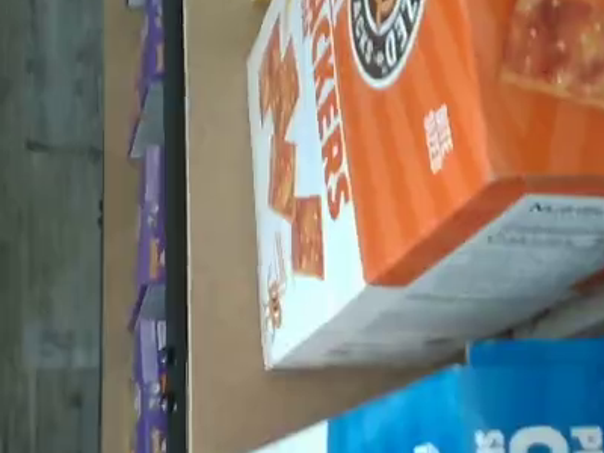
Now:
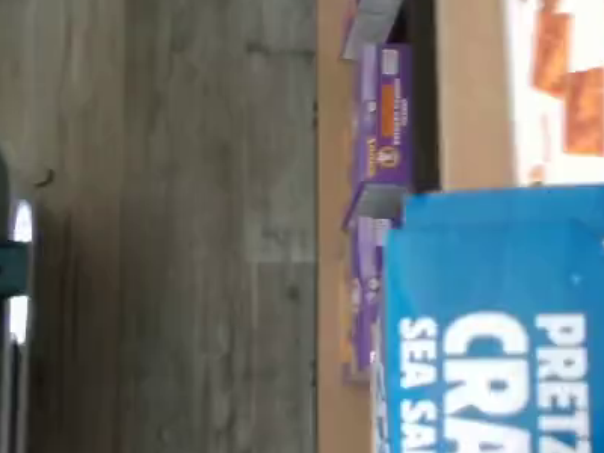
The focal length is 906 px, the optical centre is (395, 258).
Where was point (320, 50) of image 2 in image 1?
[106, 149]
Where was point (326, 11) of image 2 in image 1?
[113, 110]
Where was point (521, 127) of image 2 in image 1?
[264, 244]
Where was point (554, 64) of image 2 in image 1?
[285, 187]
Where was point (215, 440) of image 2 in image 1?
out of view
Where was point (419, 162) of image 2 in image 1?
[172, 274]
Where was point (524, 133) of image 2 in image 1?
[267, 249]
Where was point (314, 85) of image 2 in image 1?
[101, 183]
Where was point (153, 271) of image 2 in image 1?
out of view
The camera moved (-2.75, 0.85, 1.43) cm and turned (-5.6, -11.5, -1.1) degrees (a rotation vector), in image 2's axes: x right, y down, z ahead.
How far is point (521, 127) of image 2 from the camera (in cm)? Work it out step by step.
Same point in image 1: (264, 244)
Lens distortion: small
Without the rotation = (264, 244) rotated by (5.6, 11.5, 1.1) degrees = (448, 154)
Disparity in x = 448 - 521 = -73 px
Pixels from centre = 448 - 395 = 53 px
Depth = (focal length * move right - pixels from centre * move ahead) / disparity = (906 * (-2.75) - 53 * 1.43) / (-73) = (-2491.5 - 75.79) / (-73) = -2567.29 / (-73) = 35.2 cm
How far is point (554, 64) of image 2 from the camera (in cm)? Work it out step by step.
Same point in image 1: (285, 187)
Lens distortion: small
Without the rotation = (285, 187) rotated by (5.6, 11.5, 1.1) degrees = (470, 97)
Disparity in x = 470 - 554 = -84 px
Pixels from centre = 470 - 395 = 75 px
Depth = (focal length * move right - pixels from centre * move ahead) / disparity = (906 * (-2.75) - 75 * 1.43) / (-84) = (-2491.5 - 107.25) / (-84) = -2598.75 / (-84) = 30.9 cm
